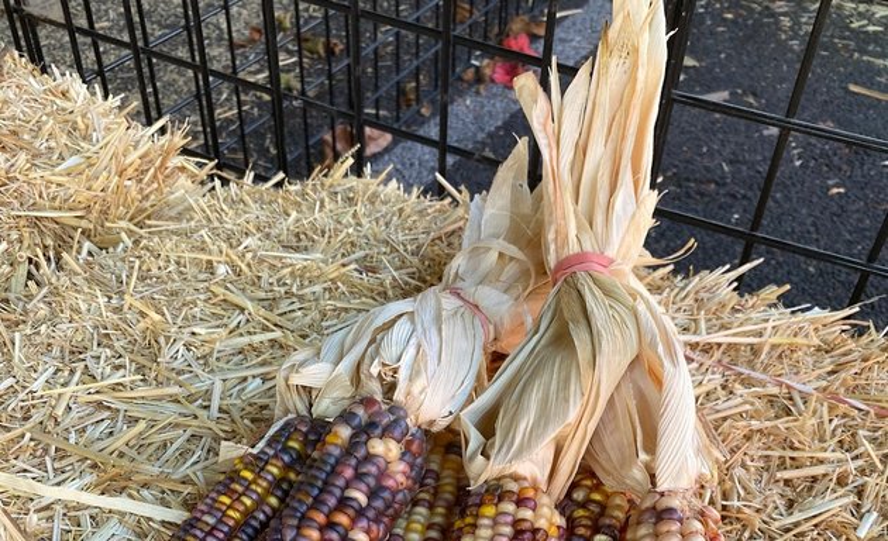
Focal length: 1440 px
(1) Report the longest visible dimension of the pink rubber band at (581, 265). (in mm) Leave out the unit.
Solution: 32
(2) Let me know the depth of the corn husk at (436, 320). (in mm) Leave out the unit.
Solution: 760
(3) Which one is deeper in the image, the fallen dry leaf at (348, 142) or the pink rubber band at (581, 265)?
Solution: fallen dry leaf
